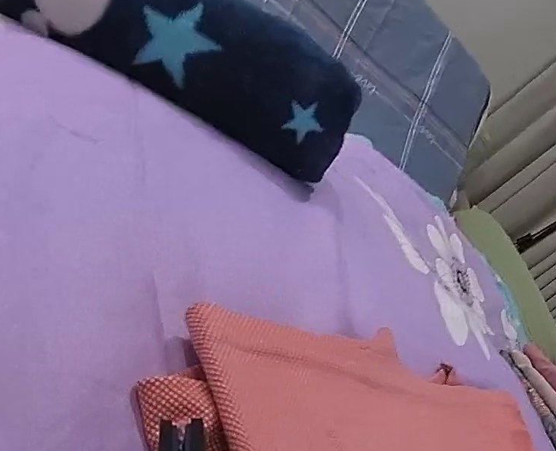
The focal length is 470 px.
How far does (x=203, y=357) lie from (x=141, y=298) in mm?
34

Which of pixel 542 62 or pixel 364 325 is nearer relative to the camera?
pixel 364 325

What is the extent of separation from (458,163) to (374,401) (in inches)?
49.01

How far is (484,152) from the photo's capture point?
1639mm

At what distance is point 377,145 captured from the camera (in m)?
1.121

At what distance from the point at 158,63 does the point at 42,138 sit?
128mm

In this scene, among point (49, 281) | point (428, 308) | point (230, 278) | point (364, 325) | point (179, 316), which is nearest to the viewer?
point (49, 281)

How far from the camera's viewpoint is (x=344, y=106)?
0.309 m

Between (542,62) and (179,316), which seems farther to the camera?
(542,62)

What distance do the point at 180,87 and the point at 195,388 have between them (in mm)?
212

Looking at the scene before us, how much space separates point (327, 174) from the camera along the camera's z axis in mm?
430

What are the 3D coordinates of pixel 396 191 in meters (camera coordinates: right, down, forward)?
(0.190, -0.059, 0.733)

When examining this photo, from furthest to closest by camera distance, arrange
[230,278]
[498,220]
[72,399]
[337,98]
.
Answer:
[498,220] > [337,98] > [230,278] > [72,399]

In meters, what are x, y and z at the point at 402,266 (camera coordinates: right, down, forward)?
(0.107, 0.031, 0.389)

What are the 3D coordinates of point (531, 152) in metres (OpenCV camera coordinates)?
(0.924, -0.299, 1.504)

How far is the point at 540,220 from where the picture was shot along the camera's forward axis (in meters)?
1.403

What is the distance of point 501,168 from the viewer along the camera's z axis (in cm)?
156.9

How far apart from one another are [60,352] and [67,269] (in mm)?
32

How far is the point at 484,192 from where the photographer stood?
1.587 meters

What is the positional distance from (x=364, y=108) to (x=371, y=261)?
0.817 metres

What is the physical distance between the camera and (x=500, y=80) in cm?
156.0

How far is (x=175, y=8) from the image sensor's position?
0.889 ft

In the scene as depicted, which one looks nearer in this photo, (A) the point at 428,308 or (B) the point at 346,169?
(A) the point at 428,308
